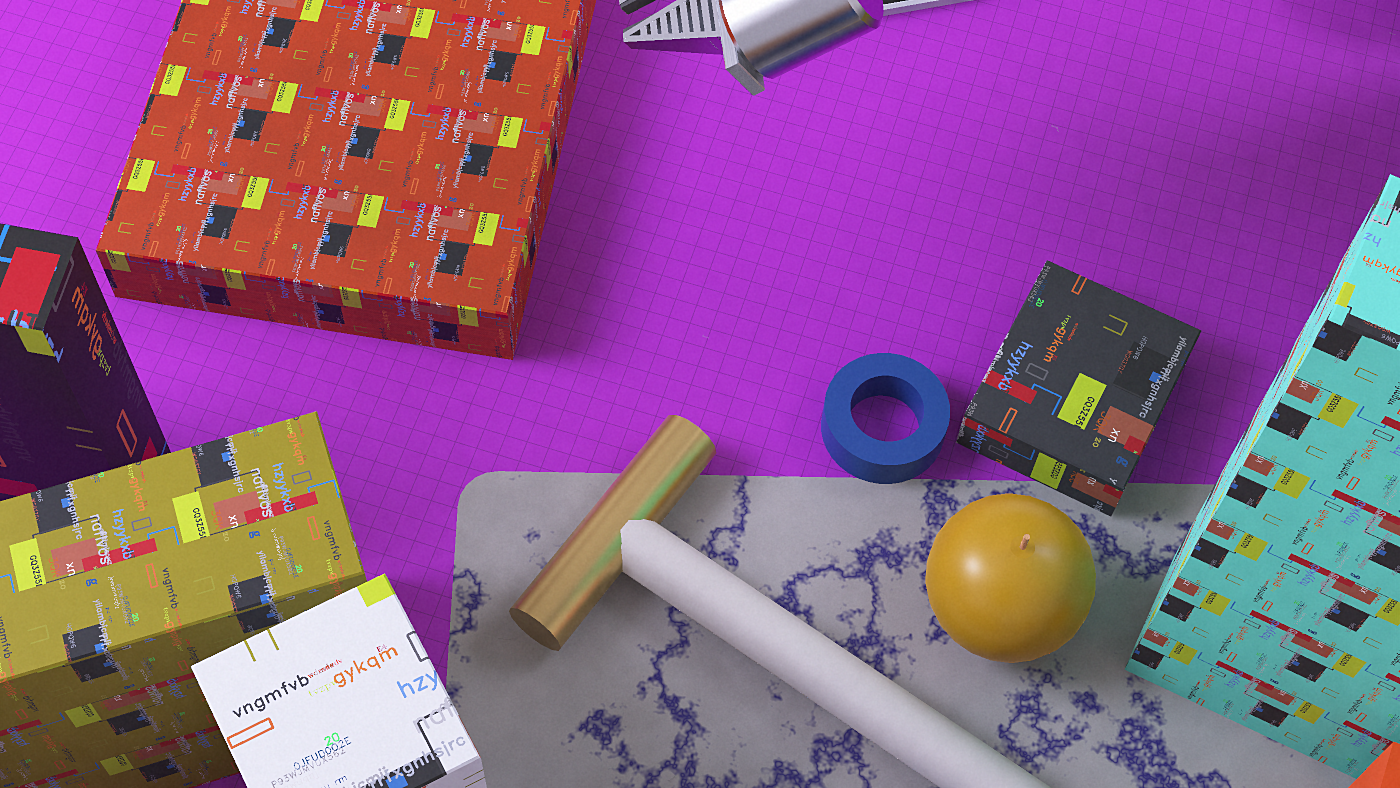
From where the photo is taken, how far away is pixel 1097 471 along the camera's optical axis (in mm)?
912

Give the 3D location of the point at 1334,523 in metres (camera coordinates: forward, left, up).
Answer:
(0.730, -0.214, -0.044)

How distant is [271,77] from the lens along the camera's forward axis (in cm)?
97.8

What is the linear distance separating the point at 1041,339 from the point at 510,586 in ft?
0.829

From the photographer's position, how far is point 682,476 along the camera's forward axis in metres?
0.914

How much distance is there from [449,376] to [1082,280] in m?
0.283

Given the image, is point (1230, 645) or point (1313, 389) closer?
point (1313, 389)

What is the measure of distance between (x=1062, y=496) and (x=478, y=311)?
26.4cm

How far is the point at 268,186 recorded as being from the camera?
951 mm

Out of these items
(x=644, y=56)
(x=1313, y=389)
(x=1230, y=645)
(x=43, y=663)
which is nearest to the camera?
(x=1313, y=389)

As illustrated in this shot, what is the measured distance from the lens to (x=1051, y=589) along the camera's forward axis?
85.5 centimetres

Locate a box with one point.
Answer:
[1077, 387]

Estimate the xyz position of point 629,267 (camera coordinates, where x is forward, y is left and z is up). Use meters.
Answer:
(0.986, 0.032, 0.058)

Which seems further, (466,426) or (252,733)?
(466,426)

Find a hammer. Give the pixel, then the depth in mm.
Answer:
(740, 615), 882 mm

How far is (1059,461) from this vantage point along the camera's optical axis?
3.008ft

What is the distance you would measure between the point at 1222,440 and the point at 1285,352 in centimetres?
5.6

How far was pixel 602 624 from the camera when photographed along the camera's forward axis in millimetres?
905

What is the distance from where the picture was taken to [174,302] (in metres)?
0.966
